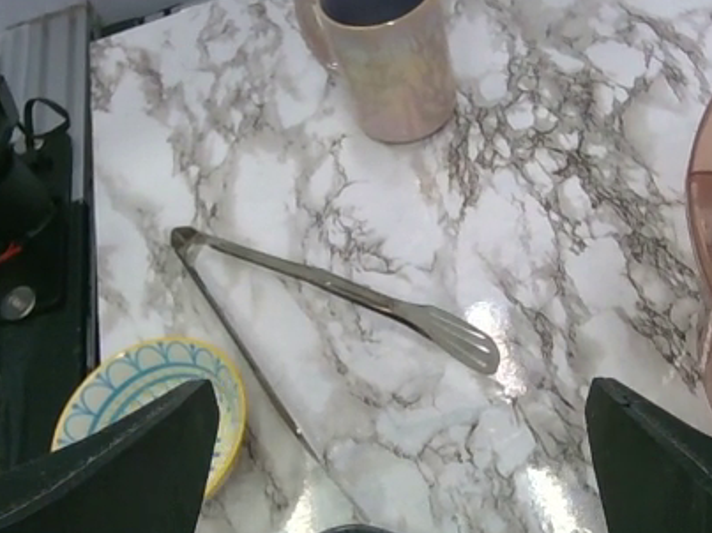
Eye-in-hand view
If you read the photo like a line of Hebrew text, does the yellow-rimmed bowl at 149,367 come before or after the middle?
after

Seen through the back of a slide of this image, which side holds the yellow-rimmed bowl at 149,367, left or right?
right

